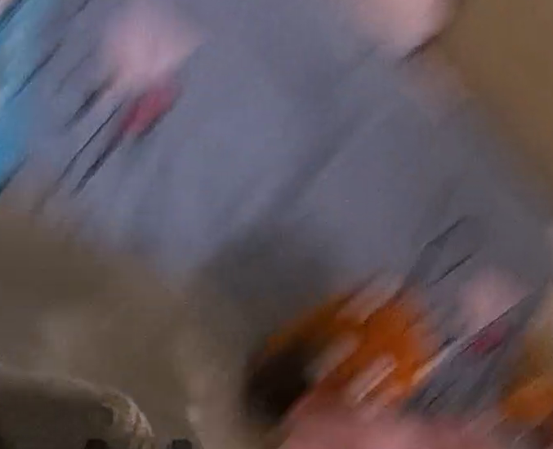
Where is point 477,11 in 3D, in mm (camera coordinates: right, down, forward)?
(292, -298, 786)

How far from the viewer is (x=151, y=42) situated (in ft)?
2.252

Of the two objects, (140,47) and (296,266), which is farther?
(296,266)

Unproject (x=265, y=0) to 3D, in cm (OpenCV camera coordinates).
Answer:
(-0.3, -27.3, 70.8)

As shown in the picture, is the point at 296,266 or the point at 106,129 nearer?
the point at 106,129

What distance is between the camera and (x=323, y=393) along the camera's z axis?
658mm

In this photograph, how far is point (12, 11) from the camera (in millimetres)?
539

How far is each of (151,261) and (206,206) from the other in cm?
9.5

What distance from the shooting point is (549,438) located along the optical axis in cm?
90.6

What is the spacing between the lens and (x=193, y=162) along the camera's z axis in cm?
72.2

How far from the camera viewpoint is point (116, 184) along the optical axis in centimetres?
70.4

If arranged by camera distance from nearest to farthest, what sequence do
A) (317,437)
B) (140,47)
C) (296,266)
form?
(317,437), (140,47), (296,266)

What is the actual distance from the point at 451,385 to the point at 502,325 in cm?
12.3

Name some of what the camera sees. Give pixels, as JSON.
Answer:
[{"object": "beige garment", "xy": [46, 416]}]

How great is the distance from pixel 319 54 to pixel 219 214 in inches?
9.26

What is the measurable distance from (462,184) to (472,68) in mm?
162

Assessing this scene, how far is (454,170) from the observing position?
2.685 ft

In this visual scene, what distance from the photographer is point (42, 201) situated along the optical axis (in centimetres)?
68.4
